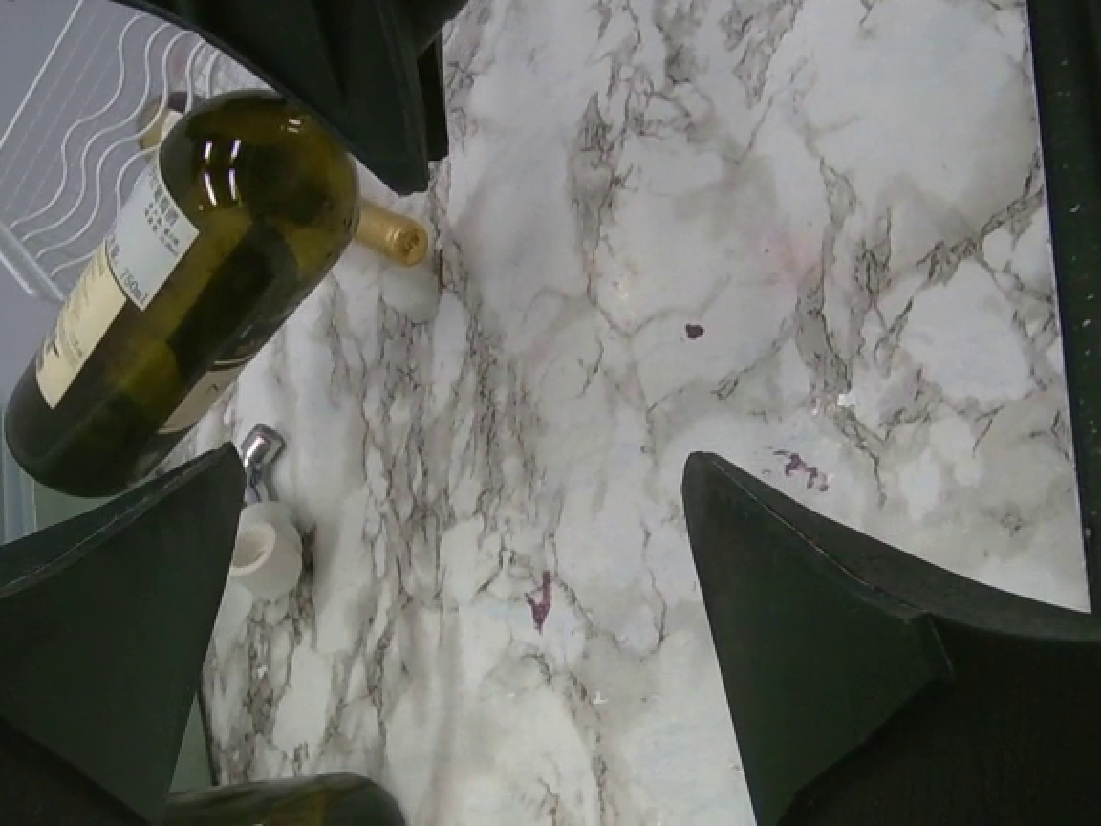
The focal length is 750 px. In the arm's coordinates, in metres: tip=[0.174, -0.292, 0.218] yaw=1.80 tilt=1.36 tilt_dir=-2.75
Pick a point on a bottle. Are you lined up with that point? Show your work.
Bottle: at (236, 218)
Going straight down, the gripper lands at: (775, 597)
Gap right in the picture ~ -0.104 m
Gap up in the picture ~ 0.109 m
Picture right, in the arm's axes = (cos(yaw), sin(yaw)) = (cos(1.80), sin(1.80)) = (-0.227, 0.974)
Picture up, in the arm's axes = (-sin(yaw), cos(yaw)) = (-0.974, -0.227)
Move = gap right * picture right + gap up * picture up = -0.104 * (-0.227, 0.974) + 0.109 * (-0.974, -0.227) = (-0.083, -0.126) m
Goal = tip + move = (0.174, -0.292) + (-0.083, -0.126) = (0.091, -0.418) m
Length of the move = sqrt((-0.083)**2 + (-0.126)**2) = 0.151 m
Lined up (within 0.02 m)? 0.151 >= 0.02, so no
